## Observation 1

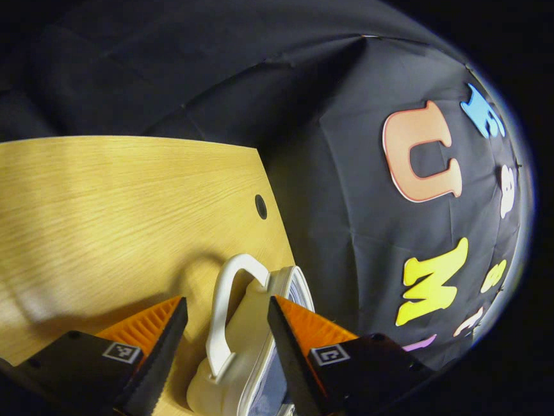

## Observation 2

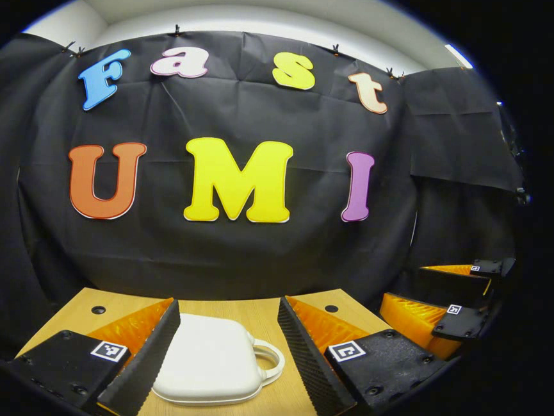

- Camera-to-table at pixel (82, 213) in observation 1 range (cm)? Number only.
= 7.4
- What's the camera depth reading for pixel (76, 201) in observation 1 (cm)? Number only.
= 7.1
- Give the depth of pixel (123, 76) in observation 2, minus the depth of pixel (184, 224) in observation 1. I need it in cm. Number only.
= 27.8
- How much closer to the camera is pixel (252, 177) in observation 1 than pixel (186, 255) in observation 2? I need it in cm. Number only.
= 19.8
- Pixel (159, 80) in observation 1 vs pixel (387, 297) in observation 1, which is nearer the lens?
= pixel (159, 80) in observation 1
